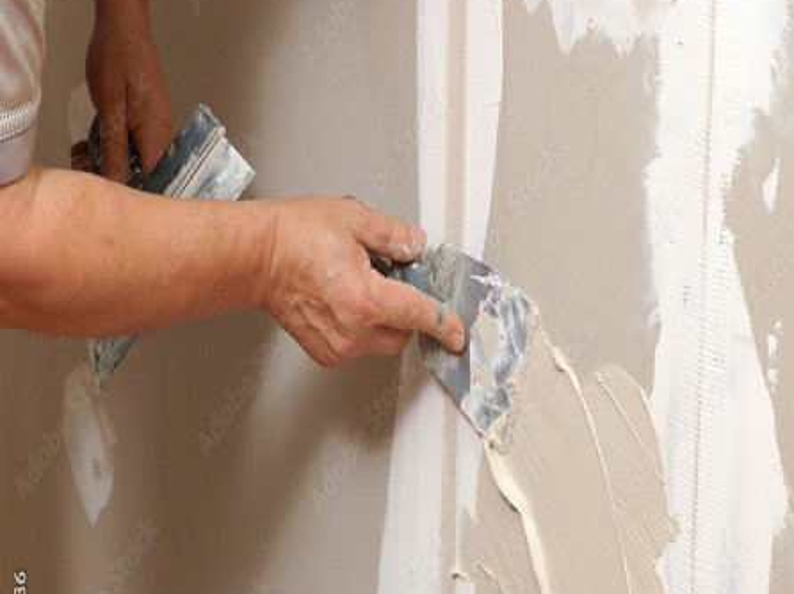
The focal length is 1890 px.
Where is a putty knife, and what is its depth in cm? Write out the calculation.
Pixel: (173, 180)
Edge pixels: (95, 386), (209, 109)
Size in pixels = √((209 − 95)² + (386 − 109)²) = 300 px
Actual size ≈ 23.0 cm
Depth = focal length × actual size / size in pixels = 1890 × 23.0 / 300 = 144.9 cm
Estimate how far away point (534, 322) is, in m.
1.35
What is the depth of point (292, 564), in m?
1.61
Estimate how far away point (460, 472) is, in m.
1.43
